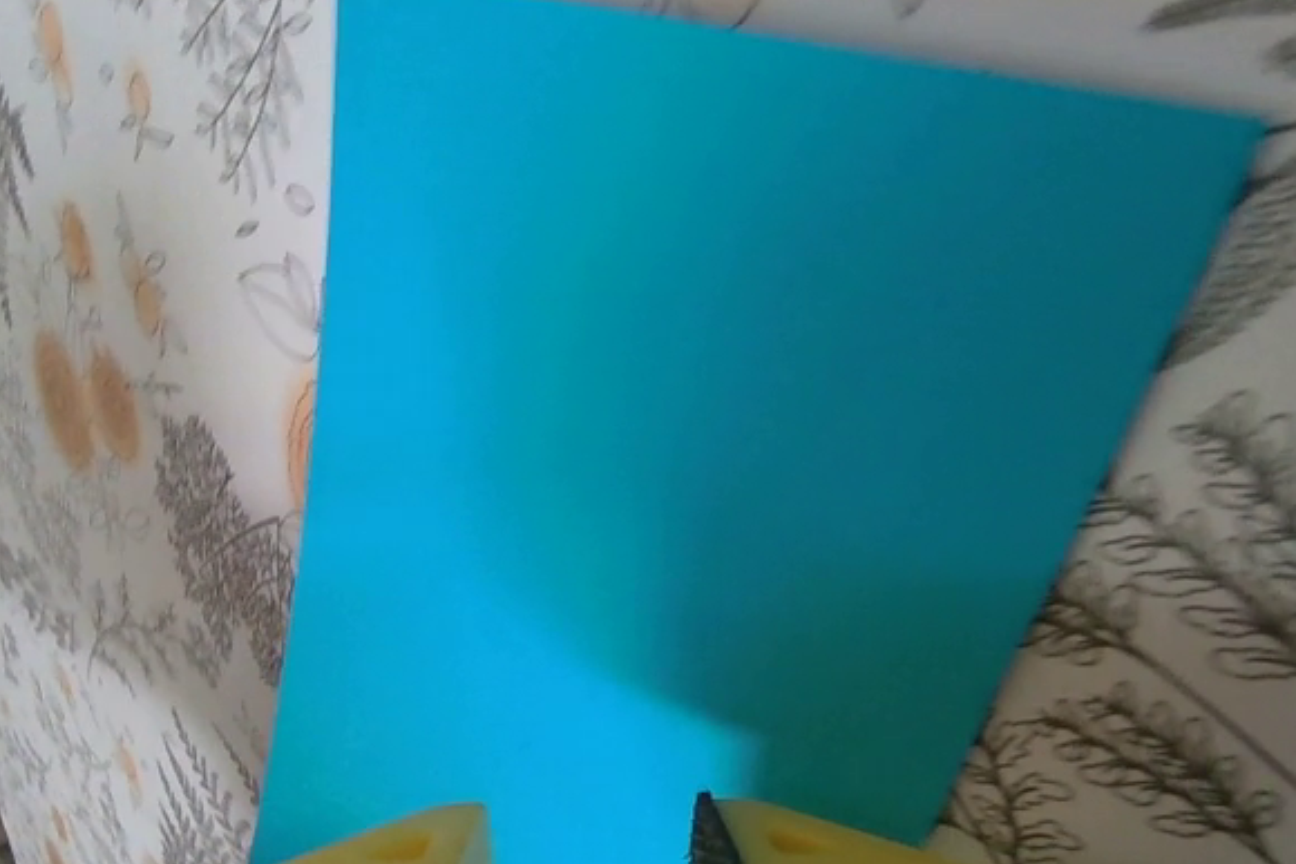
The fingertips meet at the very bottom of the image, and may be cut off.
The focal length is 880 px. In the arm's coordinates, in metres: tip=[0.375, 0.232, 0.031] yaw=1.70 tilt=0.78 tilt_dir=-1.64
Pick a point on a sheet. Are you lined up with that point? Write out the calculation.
Sheet: at (760, 373)
Going straight down, the gripper lands at: (696, 769)
Gap right in the image: about 0.007 m
Gap up in the image: about 0.048 m
Image right, in the arm's axes = (cos(yaw), sin(yaw)) = (cos(1.70), sin(1.70)) = (-0.129, 0.992)
Image up, in the arm's axes = (-sin(yaw), cos(yaw)) = (-0.992, -0.129)
Move = gap right * image right + gap up * image up = 0.007 * (-0.129, 0.992) + 0.048 * (-0.992, -0.129) = (-0.049, 0.001) m
Target = tip + move = (0.375, 0.232) + (-0.049, 0.001) = (0.326, 0.233) m
Length of the move = sqrt((-0.049)^2 + 0.001^2) = 0.049 m
Lined up (within 0.02 m)? 0.049 >= 0.02, so no
